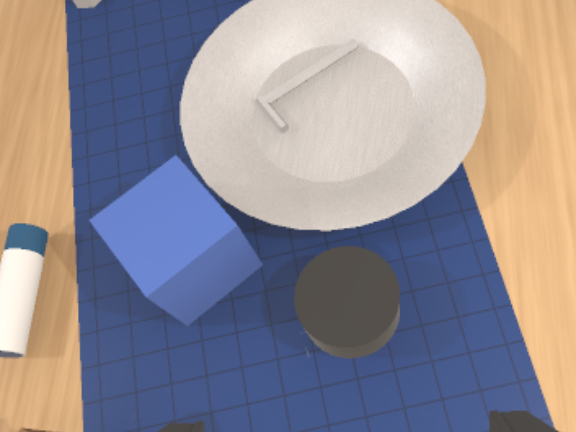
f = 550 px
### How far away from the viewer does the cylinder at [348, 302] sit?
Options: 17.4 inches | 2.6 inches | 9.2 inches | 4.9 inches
9.2 inches

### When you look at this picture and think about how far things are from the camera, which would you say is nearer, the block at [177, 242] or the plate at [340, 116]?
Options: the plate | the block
the block

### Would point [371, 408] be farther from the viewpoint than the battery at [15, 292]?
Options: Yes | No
No

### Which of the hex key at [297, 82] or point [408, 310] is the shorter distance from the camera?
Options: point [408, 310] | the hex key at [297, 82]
point [408, 310]

